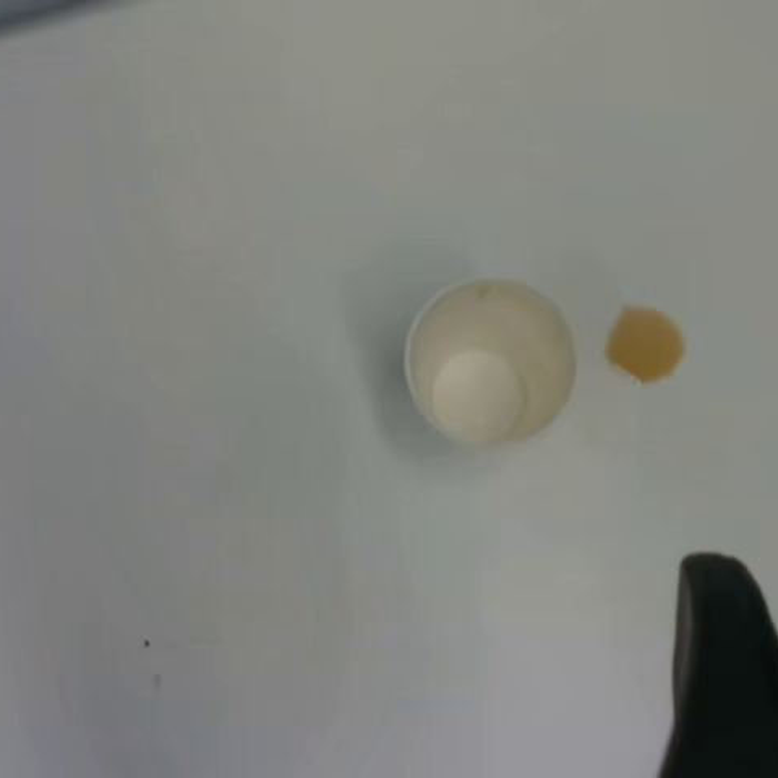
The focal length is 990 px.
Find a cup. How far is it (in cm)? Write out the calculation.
Pixel: (488, 355)
Edges: (406, 362), (574, 362)
Apparent size = 574 - 406 = 168 px
Actual size: about 9.6 cm
Distance from the camera = focal length * actual size / apparent size = 990 * 9.6 / 168 = 56.6 cm
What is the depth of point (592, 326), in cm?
63.4
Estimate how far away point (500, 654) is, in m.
0.593
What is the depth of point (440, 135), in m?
0.644
